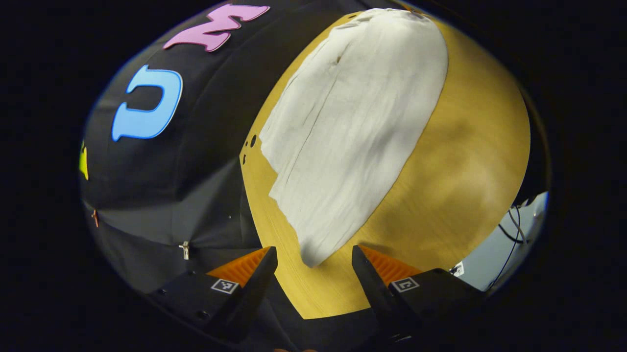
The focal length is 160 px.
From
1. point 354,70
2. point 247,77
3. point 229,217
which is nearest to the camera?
point 354,70

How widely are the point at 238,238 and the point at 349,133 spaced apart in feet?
2.34

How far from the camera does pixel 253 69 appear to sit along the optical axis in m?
0.43

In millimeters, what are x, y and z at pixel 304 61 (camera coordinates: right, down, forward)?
(-27, -430, 364)

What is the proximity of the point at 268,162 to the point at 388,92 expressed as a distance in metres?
0.33

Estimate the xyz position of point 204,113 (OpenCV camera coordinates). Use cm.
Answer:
(-40.5, -28.0, 42.7)

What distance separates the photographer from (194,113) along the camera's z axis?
39.9 centimetres

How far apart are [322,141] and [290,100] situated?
0.723ft

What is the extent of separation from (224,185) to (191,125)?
13.79 inches

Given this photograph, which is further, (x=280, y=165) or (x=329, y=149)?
(x=280, y=165)

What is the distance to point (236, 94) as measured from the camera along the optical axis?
1.532 ft

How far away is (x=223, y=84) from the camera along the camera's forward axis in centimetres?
40.0

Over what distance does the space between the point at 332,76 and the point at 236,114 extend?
0.46 meters

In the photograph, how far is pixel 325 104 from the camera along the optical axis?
0.26m

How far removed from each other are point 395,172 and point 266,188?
298 millimetres

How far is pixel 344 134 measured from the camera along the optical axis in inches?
8.29

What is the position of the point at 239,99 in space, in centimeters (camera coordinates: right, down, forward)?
(-29.1, -35.8, 49.2)

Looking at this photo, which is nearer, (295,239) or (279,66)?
(295,239)

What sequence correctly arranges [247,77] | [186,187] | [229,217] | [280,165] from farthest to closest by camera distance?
[229,217]
[186,187]
[247,77]
[280,165]

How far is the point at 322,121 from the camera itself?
0.25 meters

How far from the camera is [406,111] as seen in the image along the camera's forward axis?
0.14 m

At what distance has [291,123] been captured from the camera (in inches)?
13.21
